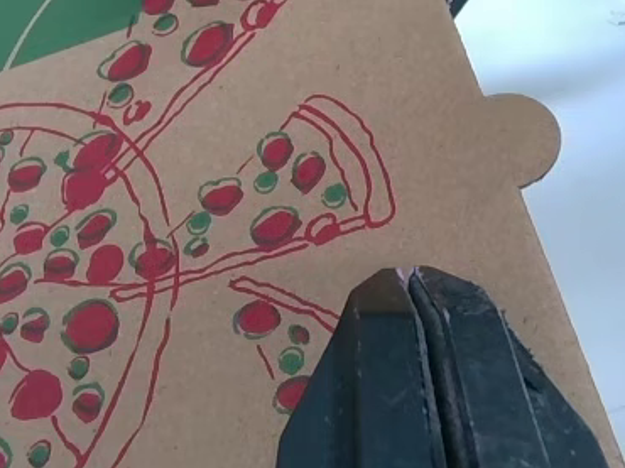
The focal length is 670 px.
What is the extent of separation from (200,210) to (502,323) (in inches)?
2.65

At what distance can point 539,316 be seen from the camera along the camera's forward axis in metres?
0.095

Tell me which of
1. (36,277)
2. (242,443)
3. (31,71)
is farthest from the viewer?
(31,71)

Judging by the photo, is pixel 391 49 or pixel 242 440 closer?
pixel 242 440

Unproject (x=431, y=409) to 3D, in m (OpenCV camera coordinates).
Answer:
(0.012, 0.017, 0.065)

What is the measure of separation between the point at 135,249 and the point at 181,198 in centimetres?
1.3

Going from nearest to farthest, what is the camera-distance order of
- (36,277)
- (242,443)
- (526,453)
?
1. (526,453)
2. (242,443)
3. (36,277)

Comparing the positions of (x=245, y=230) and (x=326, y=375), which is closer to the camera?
(x=326, y=375)

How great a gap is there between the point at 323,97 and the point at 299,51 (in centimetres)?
1.5

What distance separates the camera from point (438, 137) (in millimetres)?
118

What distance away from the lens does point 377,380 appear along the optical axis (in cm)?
6.7

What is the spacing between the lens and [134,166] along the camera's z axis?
13.8 cm

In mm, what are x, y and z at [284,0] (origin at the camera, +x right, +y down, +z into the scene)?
(-6, -52, 148)

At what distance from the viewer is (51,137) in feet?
0.490

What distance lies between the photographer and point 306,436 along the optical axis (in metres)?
0.068

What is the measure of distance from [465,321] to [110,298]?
2.82 inches

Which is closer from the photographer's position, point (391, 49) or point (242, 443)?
point (242, 443)

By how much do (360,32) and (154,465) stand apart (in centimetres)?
9.1

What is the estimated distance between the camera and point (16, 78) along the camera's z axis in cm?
16.3

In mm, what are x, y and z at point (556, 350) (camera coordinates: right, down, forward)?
(34, 16, 91)

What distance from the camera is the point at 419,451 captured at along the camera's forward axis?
60 mm

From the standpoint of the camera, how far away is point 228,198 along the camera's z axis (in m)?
0.126
